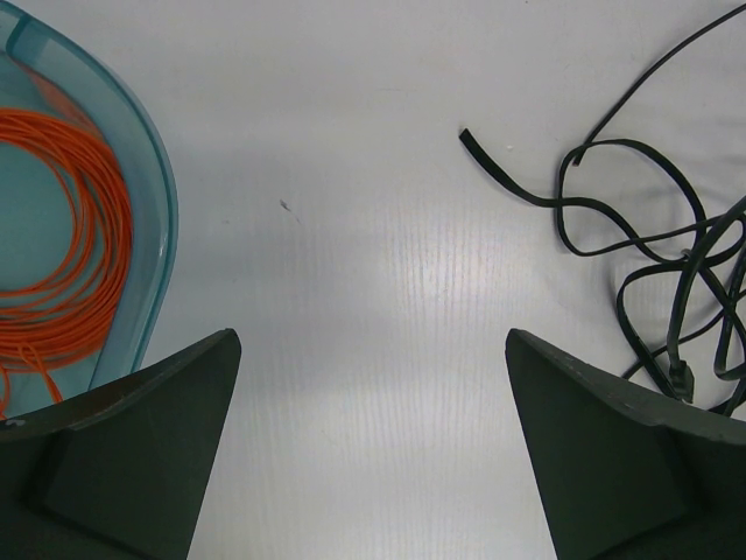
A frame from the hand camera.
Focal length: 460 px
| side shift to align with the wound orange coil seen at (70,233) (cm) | left 16.0 |
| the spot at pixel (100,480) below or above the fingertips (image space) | below |
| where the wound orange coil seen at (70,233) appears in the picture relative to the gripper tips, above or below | above |
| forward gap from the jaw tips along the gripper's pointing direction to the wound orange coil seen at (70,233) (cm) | 9.2 |
